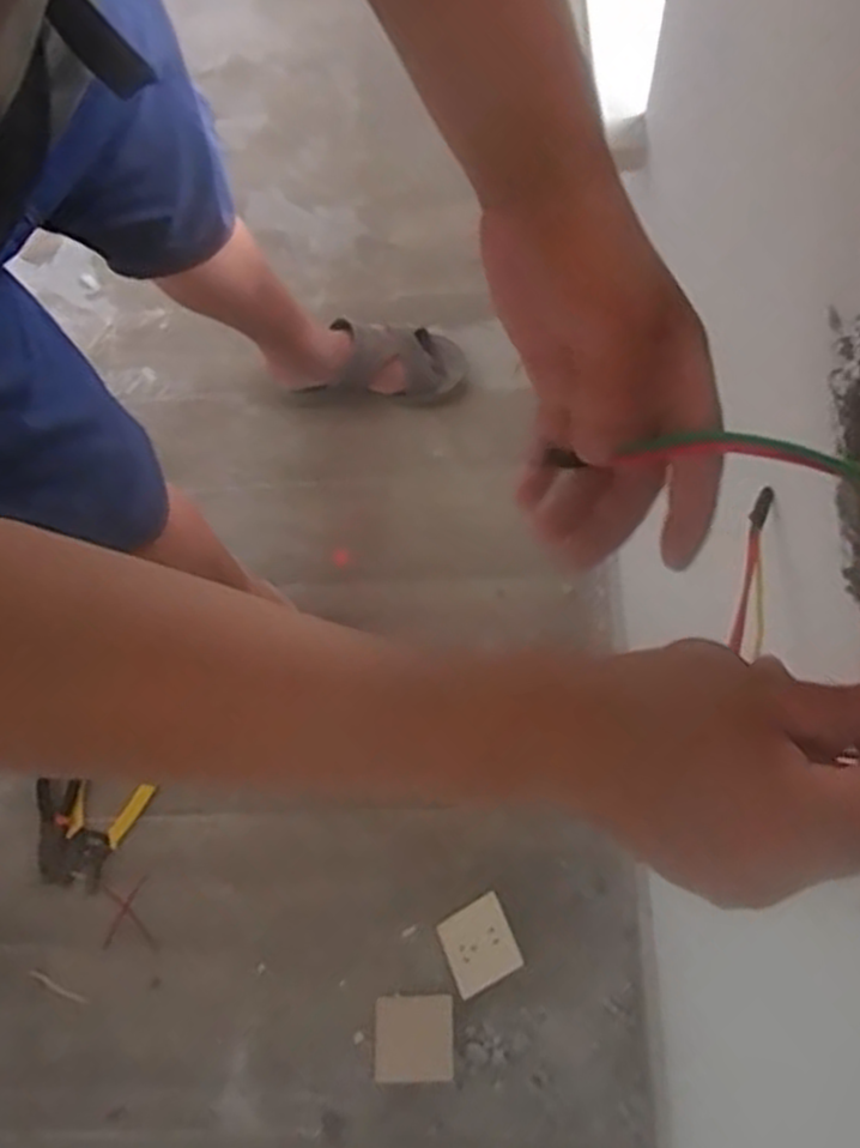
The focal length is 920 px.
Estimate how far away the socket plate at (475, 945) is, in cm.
102.1
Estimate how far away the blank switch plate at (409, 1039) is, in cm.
100.6
